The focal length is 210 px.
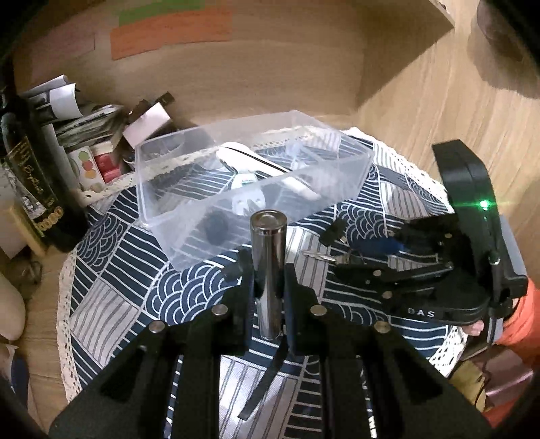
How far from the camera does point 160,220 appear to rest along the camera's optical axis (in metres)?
0.129

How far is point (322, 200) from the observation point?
0.772 ft

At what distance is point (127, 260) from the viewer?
0.582ft

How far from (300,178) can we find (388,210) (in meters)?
0.168

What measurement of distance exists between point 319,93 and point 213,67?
0.764 ft

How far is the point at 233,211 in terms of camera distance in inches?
6.52

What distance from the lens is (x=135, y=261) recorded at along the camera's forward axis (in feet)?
0.583

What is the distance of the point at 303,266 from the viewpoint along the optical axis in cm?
19.5

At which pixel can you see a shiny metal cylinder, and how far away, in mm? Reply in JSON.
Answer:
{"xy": [268, 256], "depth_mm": 97}

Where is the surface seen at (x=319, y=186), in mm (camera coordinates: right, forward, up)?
(52, 211, 34)

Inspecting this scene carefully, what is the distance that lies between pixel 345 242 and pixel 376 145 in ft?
0.912

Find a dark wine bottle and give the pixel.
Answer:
(30, 176)

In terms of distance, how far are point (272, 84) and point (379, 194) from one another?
28.0 cm

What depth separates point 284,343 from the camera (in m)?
0.142

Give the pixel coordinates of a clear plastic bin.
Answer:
(357, 168)

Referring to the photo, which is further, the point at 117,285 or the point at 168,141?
the point at 168,141

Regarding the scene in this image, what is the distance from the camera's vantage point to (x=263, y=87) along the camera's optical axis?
33.9 cm

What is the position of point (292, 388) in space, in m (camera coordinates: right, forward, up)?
(0.017, 0.114, -0.126)

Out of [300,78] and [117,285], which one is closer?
[117,285]

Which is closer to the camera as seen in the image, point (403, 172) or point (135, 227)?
point (135, 227)
